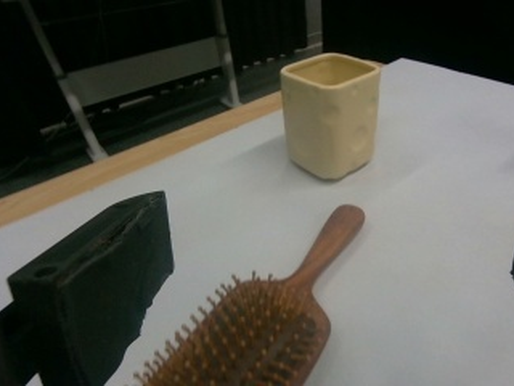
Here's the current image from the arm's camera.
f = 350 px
How far should the jaws open to grab the cup? 100 mm wide.
How far away from the viewer does the cup sit? I'd say 333 mm.
What's the depth to the brush? The camera is 227 mm from the brush.
The brush at (262, 320) from the cup at (331, 113), distance? Straight line: 198 mm.
Measure the cup for me, longest side. That's around 143 mm.
